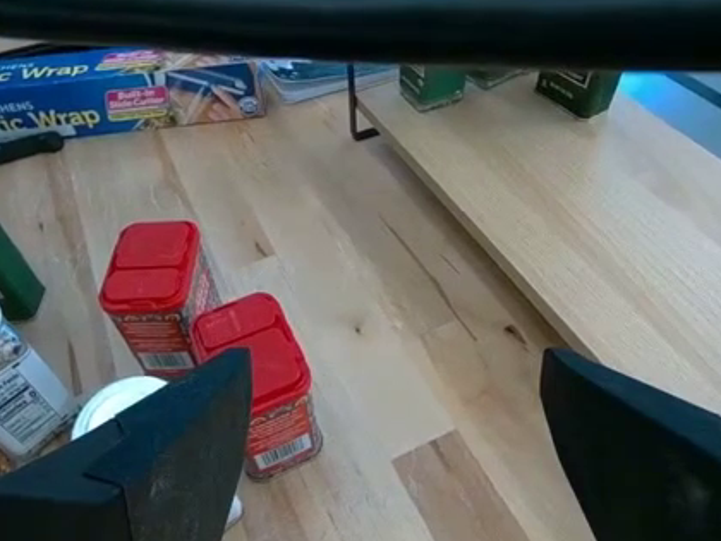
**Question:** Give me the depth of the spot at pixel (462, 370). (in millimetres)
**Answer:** It's about 351 mm away.

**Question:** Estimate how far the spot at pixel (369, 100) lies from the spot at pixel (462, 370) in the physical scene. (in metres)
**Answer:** Just about 0.25 m.

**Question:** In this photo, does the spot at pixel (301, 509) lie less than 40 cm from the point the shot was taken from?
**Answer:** yes

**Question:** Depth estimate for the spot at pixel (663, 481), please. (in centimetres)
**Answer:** Somewhere near 7 cm.

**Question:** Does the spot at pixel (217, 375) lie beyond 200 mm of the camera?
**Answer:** no

